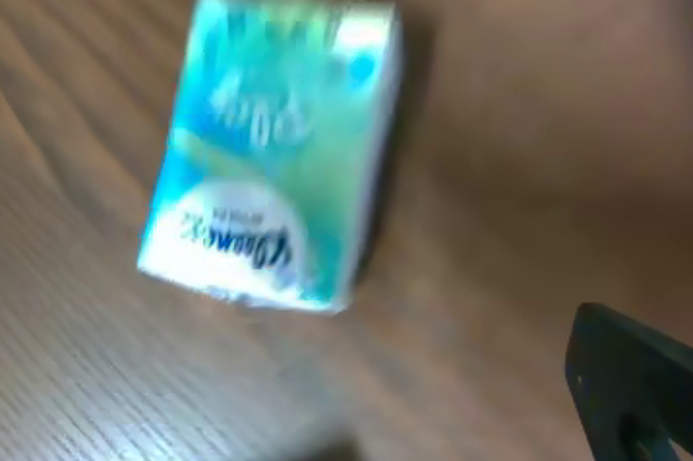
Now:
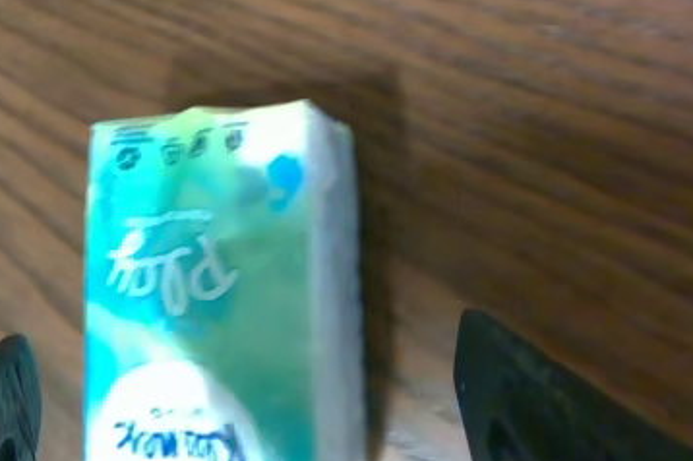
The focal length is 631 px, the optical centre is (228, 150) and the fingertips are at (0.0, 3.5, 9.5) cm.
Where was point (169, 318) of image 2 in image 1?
[251, 148]
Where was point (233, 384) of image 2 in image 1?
[294, 203]
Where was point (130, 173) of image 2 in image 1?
[235, 38]
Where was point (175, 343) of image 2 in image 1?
[250, 167]
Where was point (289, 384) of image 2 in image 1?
[333, 212]
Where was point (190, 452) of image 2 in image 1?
[242, 247]
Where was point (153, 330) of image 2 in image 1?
[234, 154]
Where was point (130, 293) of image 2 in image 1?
[221, 125]
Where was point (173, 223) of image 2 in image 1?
[267, 81]
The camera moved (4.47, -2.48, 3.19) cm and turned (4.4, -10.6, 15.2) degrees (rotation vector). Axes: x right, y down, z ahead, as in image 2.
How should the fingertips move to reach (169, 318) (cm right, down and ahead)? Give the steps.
In image 1: (251, 148)
Lens distortion: small
Corrected for the turn = (251, 148) rotated by (-4.4, 10.6, -15.2) degrees = (374, 175)
Disparity in x = 374 − 169 = 205 px
Pixels from centre = 374 − 228 = 146 px
Depth = (focal length × move right − pixels from centre × move ahead) ÷ disparity = (631 × 4.47 − 146 × 3.19) ÷ 205 = (2820.57 − 465.74) ÷ 205 = 2354.83 ÷ 205 = 11.5 cm
Right of the camera = (x − centre x) × depth ÷ focal length = (169 − 228) × 11.5 ÷ 631 = -1.1 cm
Down from the camera = (y − centre y) × depth ÷ focal length = (318 − 150) × 11.5 ÷ 631 = 3.1 cm
From the fingertips = (right, down, depth) − fingertips = (-1.1, 3.1, 11.5) − (0.0, 3.5, 9.5) = (-1.1, -0.4, 2.0) cm
Between the fingers? no
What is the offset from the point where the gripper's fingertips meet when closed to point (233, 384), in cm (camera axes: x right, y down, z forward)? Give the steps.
In image 1: (294, 203)
Lens distortion: small
Corrected for the turn = (294, 203) rotated by (-4.4, 10.6, -15.2) degrees = (435, 219)
Disparity in x = 435 − 233 = 202 px
Pixels from centre = 435 − 228 = 207 px
Depth = (focal length × move right − pixels from centre × move ahead) ÷ disparity = (631 × 4.47 − 207 × 3.19) ÷ 202 = (2820.57 − 660.33) ÷ 202 = 2160.24 ÷ 202 = 10.7 cm
Right of the camera = (x − centre x) × depth ÷ focal length = (233 − 228) × 10.7 ÷ 631 = 0.1 cm
Down from the camera = (y − centre y) × depth ÷ focal length = (384 − 150) × 10.7 ÷ 631 = 4.0 cm
From the fingertips = (right, down, depth) − fingertips = (0.1, 4.0, 10.7) − (0.0, 3.5, 9.5) = (0.1, 0.5, 1.2) cm
Between the fingers? maybe
